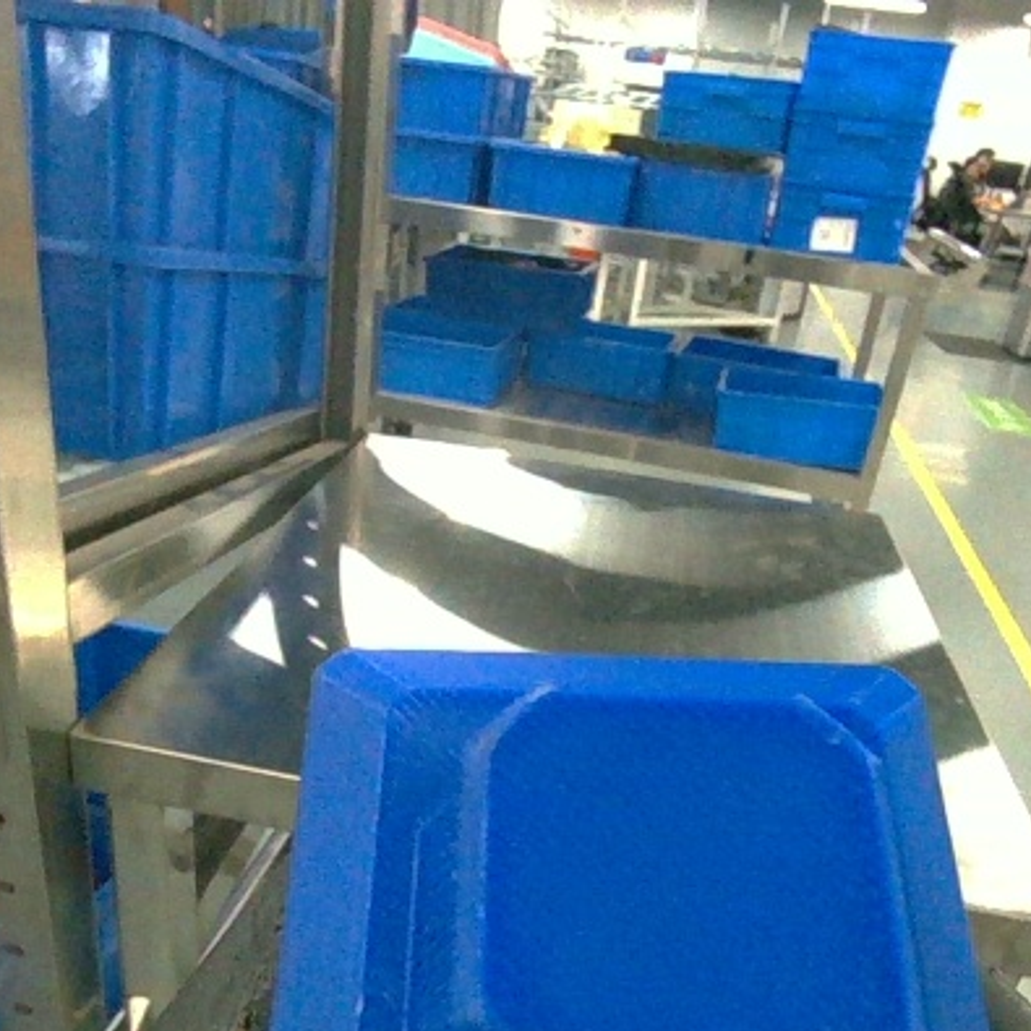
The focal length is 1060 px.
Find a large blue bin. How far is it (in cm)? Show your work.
Location: (627, 985)
Edge pixels: (283, 952), (972, 952)
Span in the image = 972 − 283 = 689 px
True span ≈ 4.4 cm
Depth = focal length × true span ÷ span in the image = 1060 × 4.4 ÷ 689 = 6.8 cm
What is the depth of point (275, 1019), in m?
0.065
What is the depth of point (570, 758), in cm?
6.8
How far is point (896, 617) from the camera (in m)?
0.859
